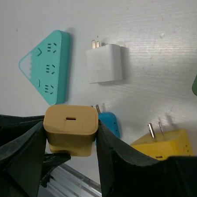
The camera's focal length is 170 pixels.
Q: Distance between end-effector fingertips and the teal triangular socket at x=47, y=66?
[A] 44 cm
[B] 23 cm
A: [B]
Q: Determine if the white charger at x=104, y=64 is positioned left of the end effector.
[A] Yes
[B] No
A: [B]
Q: Depth of the plug at x=71, y=126 from the viewer?
[A] 9 cm
[B] 13 cm
A: [B]
Q: What depth does the camera see the white charger at x=104, y=64 at?
[A] 12 cm
[B] 27 cm
A: [B]
